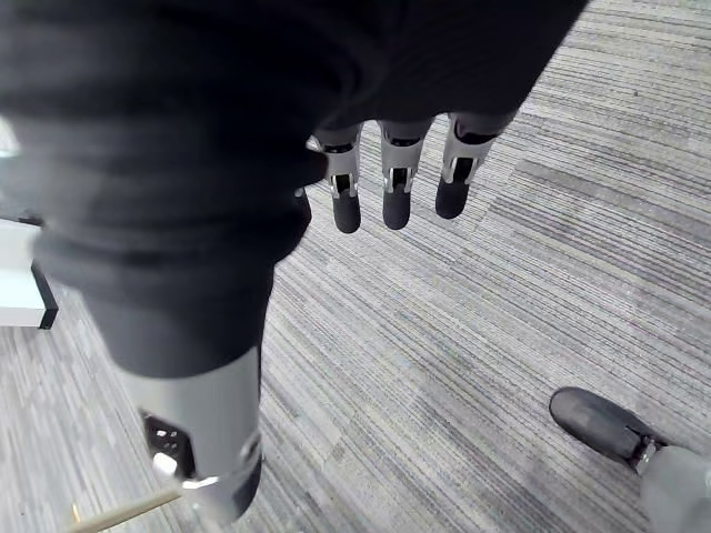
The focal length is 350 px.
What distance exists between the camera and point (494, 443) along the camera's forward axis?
1.771ft

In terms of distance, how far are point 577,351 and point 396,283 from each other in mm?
298

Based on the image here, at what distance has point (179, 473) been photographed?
0.08 metres

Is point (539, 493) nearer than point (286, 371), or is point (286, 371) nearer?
point (539, 493)

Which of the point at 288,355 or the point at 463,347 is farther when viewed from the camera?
the point at 288,355

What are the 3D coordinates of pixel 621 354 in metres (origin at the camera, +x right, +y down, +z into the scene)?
(0.391, 0.099, 0.485)

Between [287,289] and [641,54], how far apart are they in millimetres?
746

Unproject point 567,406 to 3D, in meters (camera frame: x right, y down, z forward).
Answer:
(0.320, 0.173, 0.493)

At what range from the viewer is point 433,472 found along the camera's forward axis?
56.7 cm

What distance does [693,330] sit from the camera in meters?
0.45

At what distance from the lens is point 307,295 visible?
0.76m

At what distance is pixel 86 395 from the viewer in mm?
1010

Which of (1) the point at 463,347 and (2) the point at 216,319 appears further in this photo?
(1) the point at 463,347

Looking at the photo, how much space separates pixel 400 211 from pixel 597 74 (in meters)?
0.63

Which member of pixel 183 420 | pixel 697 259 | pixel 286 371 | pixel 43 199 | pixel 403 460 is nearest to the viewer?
pixel 43 199

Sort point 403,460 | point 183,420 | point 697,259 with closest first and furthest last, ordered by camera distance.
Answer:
point 183,420
point 697,259
point 403,460

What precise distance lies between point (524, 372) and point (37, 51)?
612 mm

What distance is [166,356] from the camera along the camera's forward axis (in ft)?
0.21

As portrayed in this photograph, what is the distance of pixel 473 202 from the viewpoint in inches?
24.60

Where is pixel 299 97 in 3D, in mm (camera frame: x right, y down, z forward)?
(-6, -29, 55)

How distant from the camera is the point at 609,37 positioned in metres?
0.58

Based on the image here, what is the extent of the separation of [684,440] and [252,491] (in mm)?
581

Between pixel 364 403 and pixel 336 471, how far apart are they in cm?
13.4
